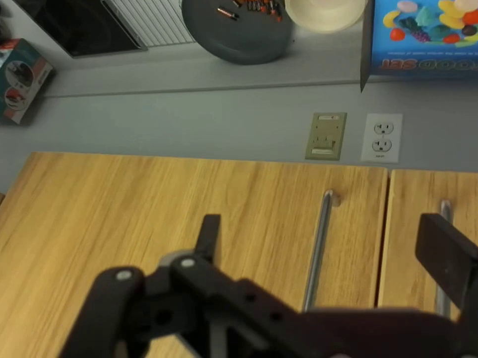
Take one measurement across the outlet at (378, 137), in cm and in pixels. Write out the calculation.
True span: about 6.7 cm
Opposite edges: (364, 136), (399, 139)
Span in pixels = sqrt((399 - 364)^2 + (139 - 136)^2) = 35 px
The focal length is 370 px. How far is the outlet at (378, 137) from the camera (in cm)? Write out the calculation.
Distance from the camera = focal length * true span / span in pixels = 370 * 6.7 / 35 = 70.8 cm
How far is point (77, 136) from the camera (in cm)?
109.3
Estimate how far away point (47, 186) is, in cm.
44.3
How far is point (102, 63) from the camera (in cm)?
118.2
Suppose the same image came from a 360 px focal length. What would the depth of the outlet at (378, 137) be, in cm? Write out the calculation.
Distance from the camera = focal length * true span / span in pixels = 360 * 6.7 / 35 = 68.9 cm
